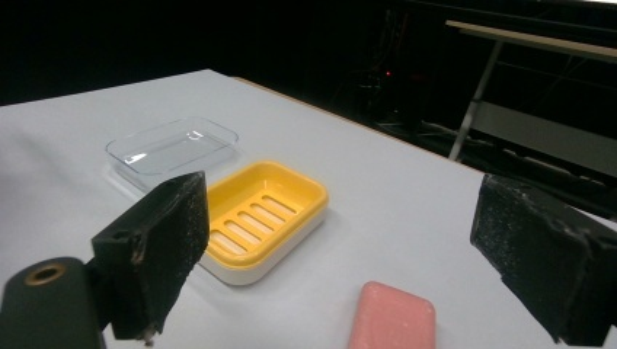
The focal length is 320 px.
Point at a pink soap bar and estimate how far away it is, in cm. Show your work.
Location: (395, 314)
Edges: (355, 314), (434, 314)
Size in pixels = 434 - 355 = 79 px
Real size ≈ 5.4 cm
Distance = focal length · real size / size in pixels = 320 · 5.4 / 79 = 21.9 cm
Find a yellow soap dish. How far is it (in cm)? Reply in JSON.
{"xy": [267, 201], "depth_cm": 32.8}
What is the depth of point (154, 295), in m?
0.07
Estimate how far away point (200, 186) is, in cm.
8.5
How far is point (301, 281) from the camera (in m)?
0.26
